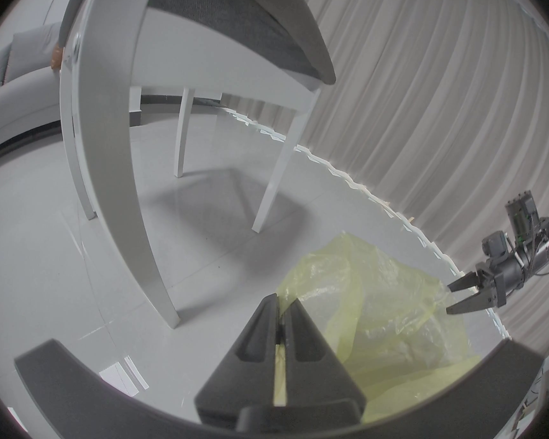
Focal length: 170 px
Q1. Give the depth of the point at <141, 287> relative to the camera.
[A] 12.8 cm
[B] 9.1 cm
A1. A

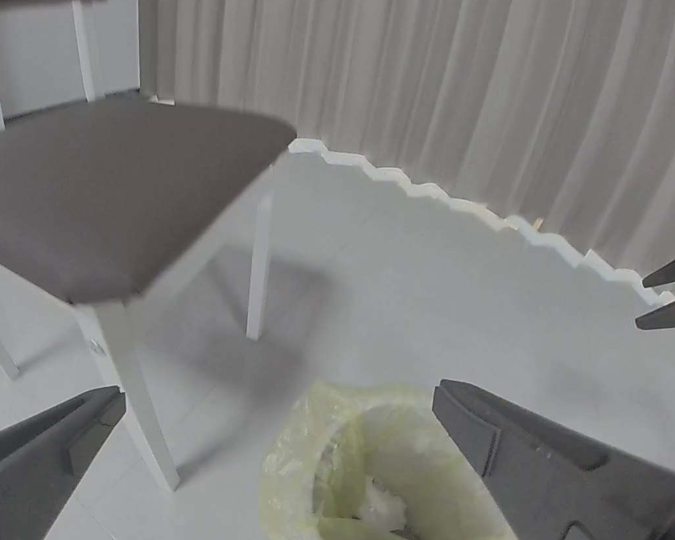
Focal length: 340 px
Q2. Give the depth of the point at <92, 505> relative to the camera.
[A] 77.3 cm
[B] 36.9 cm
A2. B

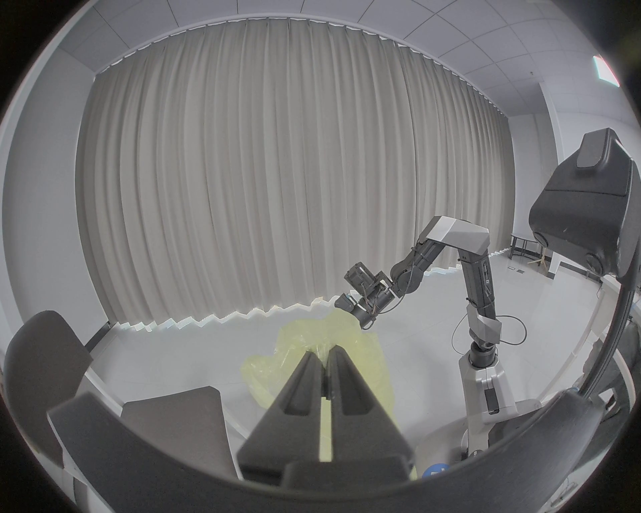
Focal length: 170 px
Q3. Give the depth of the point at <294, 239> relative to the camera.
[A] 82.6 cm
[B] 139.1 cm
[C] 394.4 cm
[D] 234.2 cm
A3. B

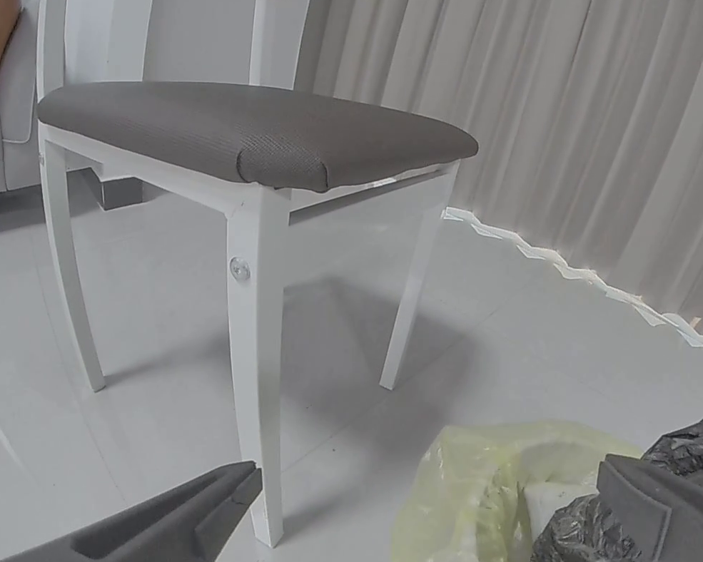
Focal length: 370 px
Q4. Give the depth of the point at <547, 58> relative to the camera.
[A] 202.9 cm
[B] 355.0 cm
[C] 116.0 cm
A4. C

